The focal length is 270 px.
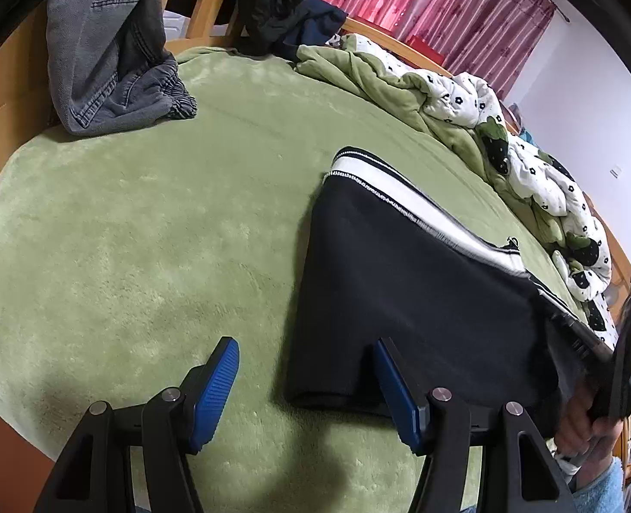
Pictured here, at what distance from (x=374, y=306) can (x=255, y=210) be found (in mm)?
122

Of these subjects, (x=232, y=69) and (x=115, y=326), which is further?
(x=232, y=69)

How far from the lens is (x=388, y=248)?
0.199 metres

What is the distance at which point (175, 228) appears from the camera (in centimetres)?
16.2

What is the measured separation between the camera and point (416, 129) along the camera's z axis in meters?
0.725

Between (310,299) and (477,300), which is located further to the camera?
(477,300)

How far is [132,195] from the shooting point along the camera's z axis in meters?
0.161

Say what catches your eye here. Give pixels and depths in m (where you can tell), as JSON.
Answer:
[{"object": "rumpled quilt", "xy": [474, 99], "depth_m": 0.650}, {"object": "wooden headboard", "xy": [8, 90]}, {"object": "white wall", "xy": [587, 120]}, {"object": "green fleece blanket", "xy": [137, 242], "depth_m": 0.140}, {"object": "dark garment", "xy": [276, 13]}]

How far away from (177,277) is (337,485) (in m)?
0.149

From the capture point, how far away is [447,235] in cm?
24.2

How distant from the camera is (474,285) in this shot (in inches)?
8.79

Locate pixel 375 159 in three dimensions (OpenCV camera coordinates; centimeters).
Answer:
(6.2, -10.0, 25.9)

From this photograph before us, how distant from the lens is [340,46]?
0.757 metres

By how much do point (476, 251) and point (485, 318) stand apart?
7.4cm

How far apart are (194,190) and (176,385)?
5.89 inches

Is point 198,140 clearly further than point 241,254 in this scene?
Yes

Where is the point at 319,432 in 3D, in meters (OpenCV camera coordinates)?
(0.003, 0.094, 0.121)

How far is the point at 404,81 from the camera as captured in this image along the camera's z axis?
0.652 meters
